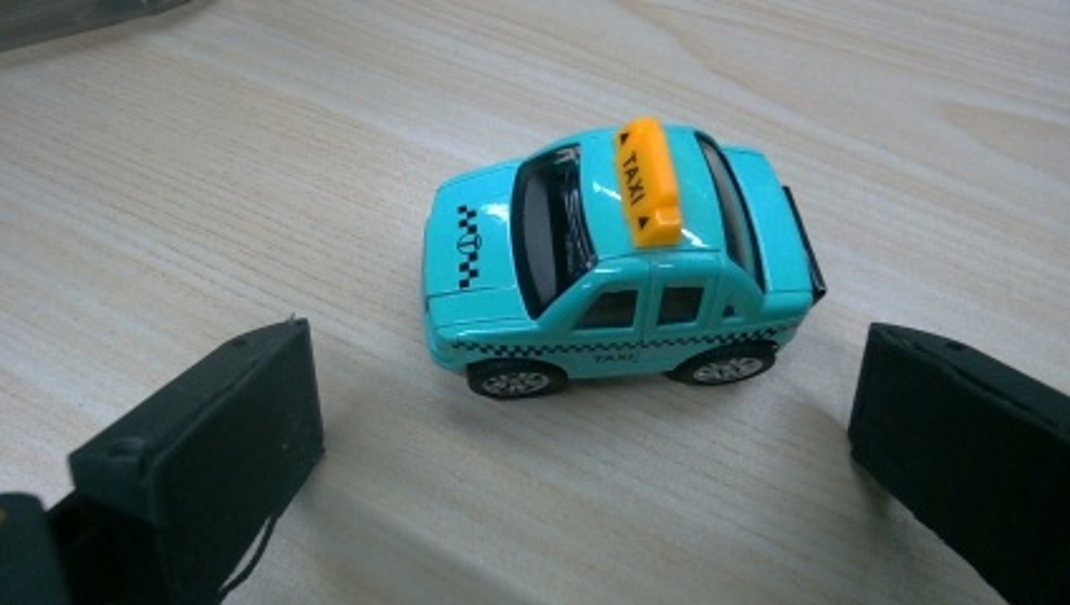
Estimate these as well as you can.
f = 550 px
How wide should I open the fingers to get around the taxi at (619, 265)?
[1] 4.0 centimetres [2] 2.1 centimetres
[1] 4.0 centimetres
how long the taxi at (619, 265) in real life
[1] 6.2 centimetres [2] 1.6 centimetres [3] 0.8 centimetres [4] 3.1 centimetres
[1] 6.2 centimetres
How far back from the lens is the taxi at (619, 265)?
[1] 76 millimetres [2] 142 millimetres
[1] 76 millimetres
